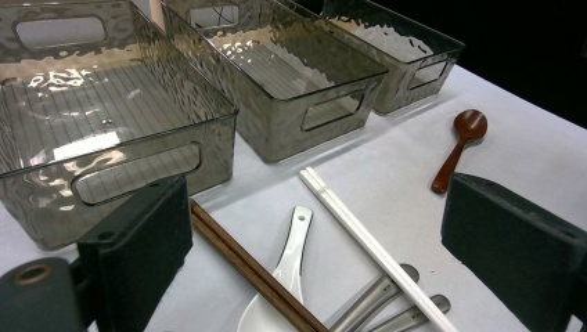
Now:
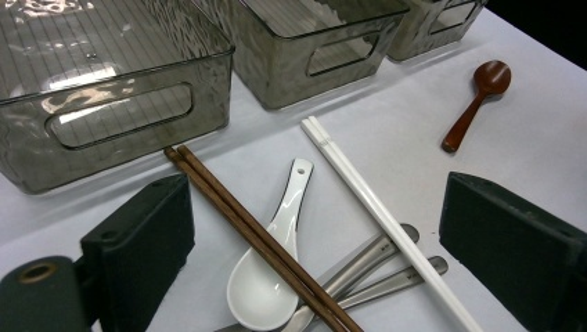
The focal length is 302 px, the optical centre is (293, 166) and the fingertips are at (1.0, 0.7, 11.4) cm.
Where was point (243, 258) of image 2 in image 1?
[251, 303]
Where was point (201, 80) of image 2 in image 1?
[207, 140]
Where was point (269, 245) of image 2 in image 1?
[274, 289]
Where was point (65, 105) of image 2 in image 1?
[89, 167]
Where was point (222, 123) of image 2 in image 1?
[226, 177]
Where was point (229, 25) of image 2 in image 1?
[230, 91]
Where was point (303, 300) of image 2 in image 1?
out of view
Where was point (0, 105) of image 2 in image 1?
[35, 169]
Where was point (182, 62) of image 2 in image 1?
[190, 126]
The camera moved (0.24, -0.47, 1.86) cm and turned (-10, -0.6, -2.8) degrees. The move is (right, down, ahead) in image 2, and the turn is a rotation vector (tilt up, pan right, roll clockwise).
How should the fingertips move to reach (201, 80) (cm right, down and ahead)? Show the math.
Match in image 1: (207, 140)
Lens distortion: small
With the camera's turn undone = (207, 140) rotated by (10, 0.6, 2.8) degrees = (210, 81)
Shift in x = 210 - 201 = 9 px, too small to triangulate
Depth ≈ 20.2 cm
Right of the camera = (x - centre x) × depth / focal length = (201 - 293) × 20.2 / 302 = -6.2 cm
Down from the camera = (y - centre y) × depth / focal length = (80 - 166) × 20.2 / 302 = -5.8 cm
From the fingertips = (right, down, depth) - fingertips = (-6.2, -5.8, 20.2) - (1.0, 0.7, 11.4) = (-7.2, -6.5, 8.8) cm
Would closing now pinch that exact spot? no
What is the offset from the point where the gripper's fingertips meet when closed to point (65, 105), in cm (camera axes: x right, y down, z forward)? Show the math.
Match in image 1: (89, 167)
Lens distortion: small
With the camera's turn undone = (89, 167) rotated by (10, 0.6, 2.8) degrees = (92, 104)
Shift in x = 92 - 65 = 27 px
Pixels from centre = 92 - 293 = -201 px
Depth = (focal length × move right - pixels from centre × move ahead) / shift = (302 × 0.24 - (-201) × 1.86) / 27 = (72.48 - (-373.86)) / 27 = 446.34 / 27 = 16.5 cm
Right of the camera ≈ -12.6 cm
Down from the camera ≈ -3.4 cm
From the fingertips = (right, down, depth) - fingertips = (-12.6, -3.4, 16.5) - (1.0, 0.7, 11.4) = (-13.6, -4.1, 5.1) cm
Would closing now pinch that exact spot? no
